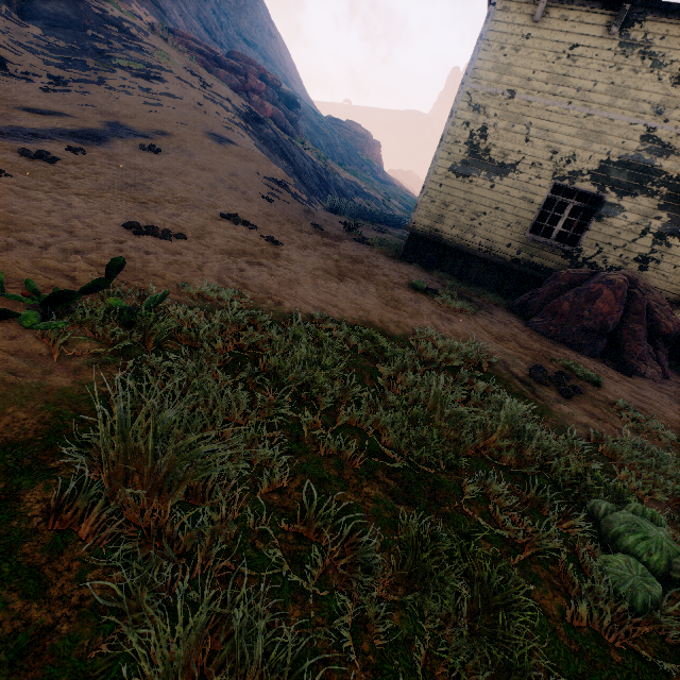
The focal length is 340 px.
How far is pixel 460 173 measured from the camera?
10.1 metres

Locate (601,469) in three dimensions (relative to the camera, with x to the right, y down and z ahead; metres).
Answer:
(2.17, 1.07, 2.82)

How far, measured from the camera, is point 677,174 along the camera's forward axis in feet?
27.1

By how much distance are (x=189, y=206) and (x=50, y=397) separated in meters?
6.60

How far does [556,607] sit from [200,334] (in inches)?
95.6

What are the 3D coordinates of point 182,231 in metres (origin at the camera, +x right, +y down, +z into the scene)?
(-2.51, -1.73, 5.41)

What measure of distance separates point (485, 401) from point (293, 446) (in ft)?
6.78

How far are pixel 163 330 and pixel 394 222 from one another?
31.8 metres

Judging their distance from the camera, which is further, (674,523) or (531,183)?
(531,183)

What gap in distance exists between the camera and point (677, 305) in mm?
8852

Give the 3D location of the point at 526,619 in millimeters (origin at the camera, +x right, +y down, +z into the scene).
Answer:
(763, 1146, 1392)

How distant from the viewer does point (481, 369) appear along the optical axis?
412 centimetres

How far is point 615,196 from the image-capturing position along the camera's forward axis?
8.80 metres

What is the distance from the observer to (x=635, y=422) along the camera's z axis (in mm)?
4109

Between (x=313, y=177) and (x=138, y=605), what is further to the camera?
(x=313, y=177)

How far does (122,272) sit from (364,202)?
34795 millimetres

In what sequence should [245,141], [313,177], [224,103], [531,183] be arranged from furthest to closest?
[313,177], [224,103], [245,141], [531,183]

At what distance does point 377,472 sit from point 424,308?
4441mm

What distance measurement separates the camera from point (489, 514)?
190cm

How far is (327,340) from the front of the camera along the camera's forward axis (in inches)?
123

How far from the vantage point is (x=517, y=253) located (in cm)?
1000

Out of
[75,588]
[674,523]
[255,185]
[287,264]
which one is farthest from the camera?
[255,185]

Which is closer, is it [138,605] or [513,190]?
[138,605]
